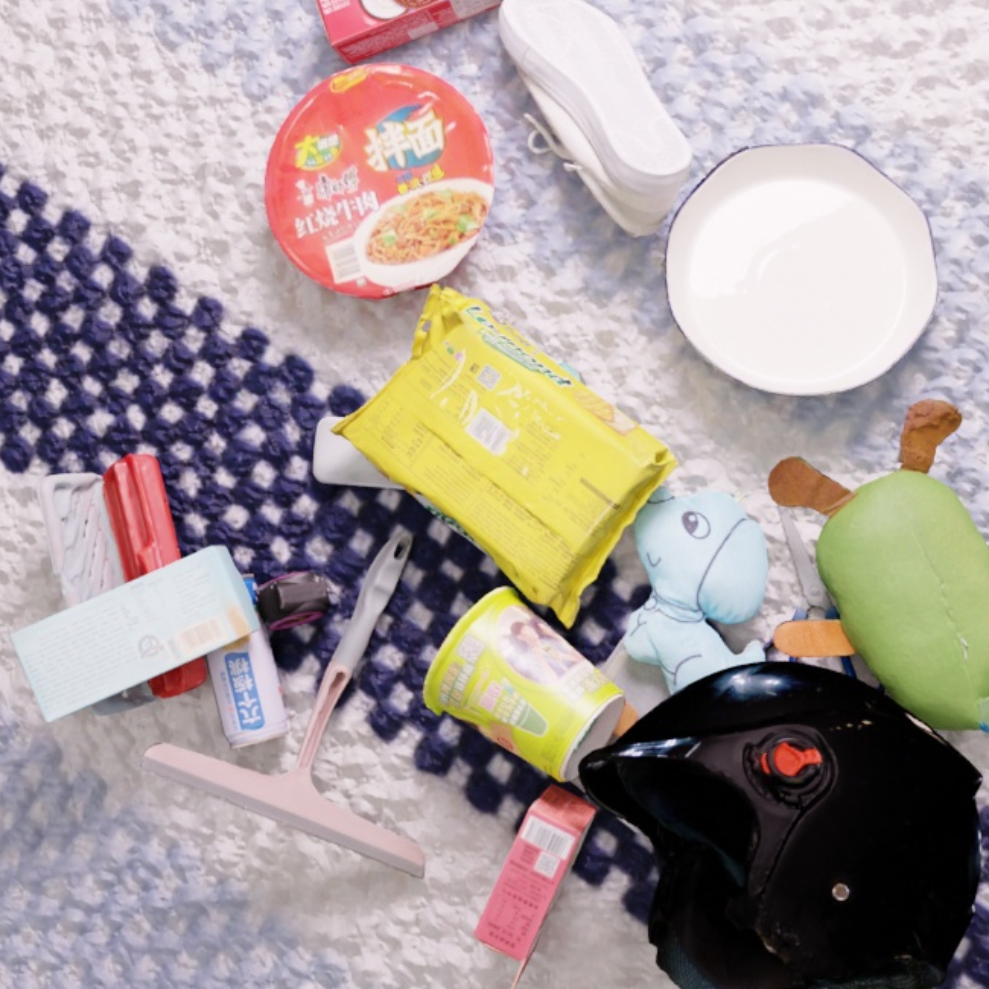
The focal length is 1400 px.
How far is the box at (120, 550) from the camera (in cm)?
113.7
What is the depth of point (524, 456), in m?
1.043
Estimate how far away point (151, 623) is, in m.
1.052
